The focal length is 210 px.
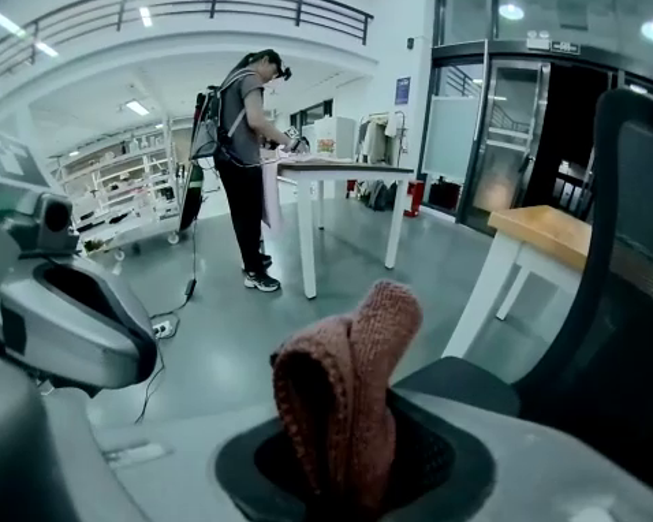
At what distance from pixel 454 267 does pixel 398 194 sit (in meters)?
0.830

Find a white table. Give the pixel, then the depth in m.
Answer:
(329,175), 0.937 m

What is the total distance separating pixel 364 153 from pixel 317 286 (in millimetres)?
2545

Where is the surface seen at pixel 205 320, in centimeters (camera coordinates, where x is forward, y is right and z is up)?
(110.8, -70.8, -32.3)

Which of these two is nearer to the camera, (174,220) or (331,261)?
(331,261)

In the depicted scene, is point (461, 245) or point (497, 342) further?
point (461, 245)

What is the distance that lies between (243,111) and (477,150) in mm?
2690

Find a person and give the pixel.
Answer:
[242, 114]

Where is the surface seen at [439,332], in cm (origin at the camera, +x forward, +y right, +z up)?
(93.7, 58.8, -37.2)

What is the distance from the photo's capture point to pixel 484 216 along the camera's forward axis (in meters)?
2.276

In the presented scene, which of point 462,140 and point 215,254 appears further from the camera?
point 462,140

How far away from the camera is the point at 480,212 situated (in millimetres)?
2318

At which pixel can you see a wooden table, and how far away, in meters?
[543,230], 0.231 meters

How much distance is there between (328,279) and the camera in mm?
1415

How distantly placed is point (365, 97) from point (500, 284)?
13.216 ft

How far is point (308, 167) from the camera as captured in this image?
34.51 inches

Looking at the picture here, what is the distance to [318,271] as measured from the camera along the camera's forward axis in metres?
1.518

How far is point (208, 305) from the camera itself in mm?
1225

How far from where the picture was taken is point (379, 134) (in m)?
2.776

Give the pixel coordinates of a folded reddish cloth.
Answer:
(347, 379)

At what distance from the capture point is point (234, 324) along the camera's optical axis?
1.077 m
